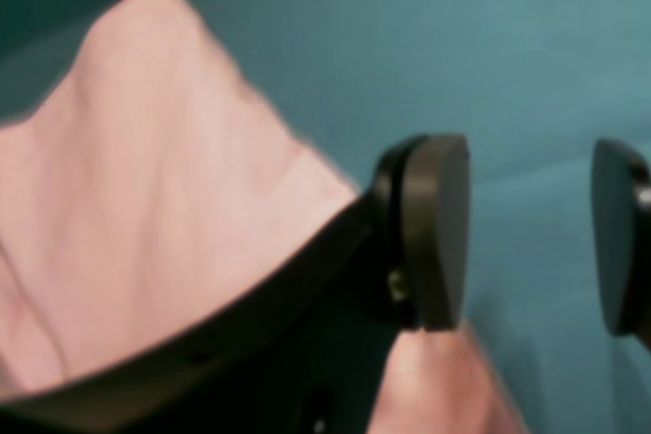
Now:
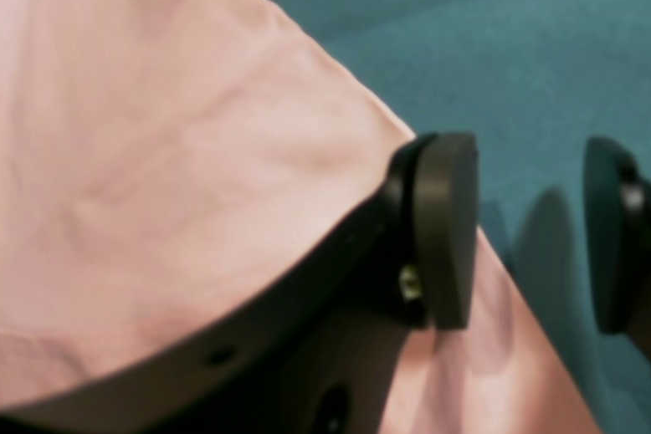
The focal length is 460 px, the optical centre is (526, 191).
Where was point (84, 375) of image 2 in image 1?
out of view
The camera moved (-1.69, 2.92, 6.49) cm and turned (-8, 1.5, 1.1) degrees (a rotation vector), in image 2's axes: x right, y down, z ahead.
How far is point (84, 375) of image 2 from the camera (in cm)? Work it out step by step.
In image 1: out of view, so can't triangulate
Estimated depth: about 14.3 cm
